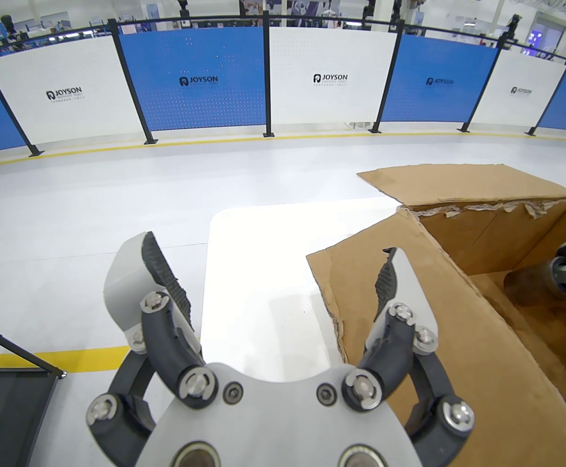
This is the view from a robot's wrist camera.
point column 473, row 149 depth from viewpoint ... 2.729m
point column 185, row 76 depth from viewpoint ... 2.258m
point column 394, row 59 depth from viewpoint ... 2.529m
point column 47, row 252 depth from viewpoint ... 1.303m
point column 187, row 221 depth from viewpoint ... 1.545m
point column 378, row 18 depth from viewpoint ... 2.427m
